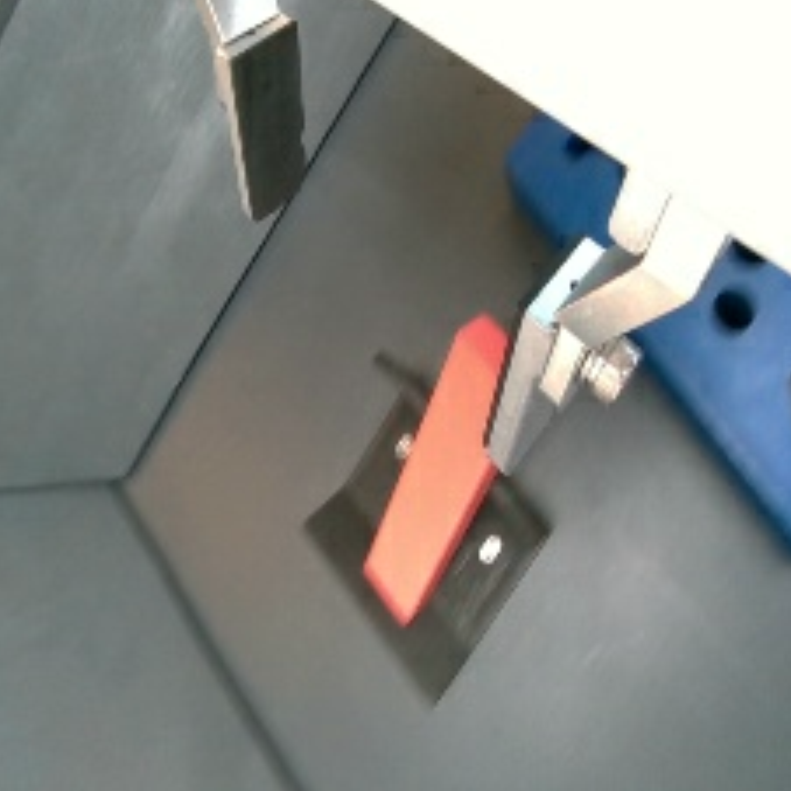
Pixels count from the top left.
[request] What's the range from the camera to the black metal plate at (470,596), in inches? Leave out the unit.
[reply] 13.8
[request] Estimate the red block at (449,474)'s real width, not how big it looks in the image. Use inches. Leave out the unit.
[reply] 1.7
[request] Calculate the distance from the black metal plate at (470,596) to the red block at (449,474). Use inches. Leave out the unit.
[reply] 3.8
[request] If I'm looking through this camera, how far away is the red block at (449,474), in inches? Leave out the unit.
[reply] 11.2
